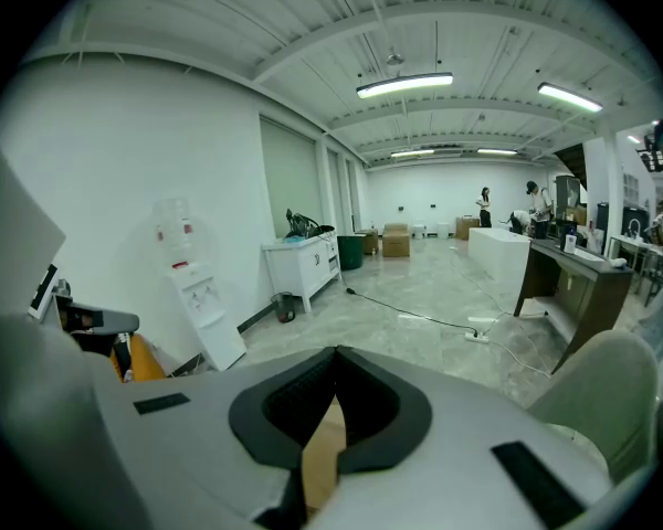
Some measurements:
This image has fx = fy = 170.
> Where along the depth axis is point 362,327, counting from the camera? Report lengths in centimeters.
roughly 147.4 cm
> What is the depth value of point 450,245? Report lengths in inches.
roughly 150.1 in
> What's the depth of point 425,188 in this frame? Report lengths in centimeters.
roughly 474.8 cm
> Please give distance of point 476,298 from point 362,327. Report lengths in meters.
roughly 1.364 m
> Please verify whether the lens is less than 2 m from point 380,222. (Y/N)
N
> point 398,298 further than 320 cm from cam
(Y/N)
N
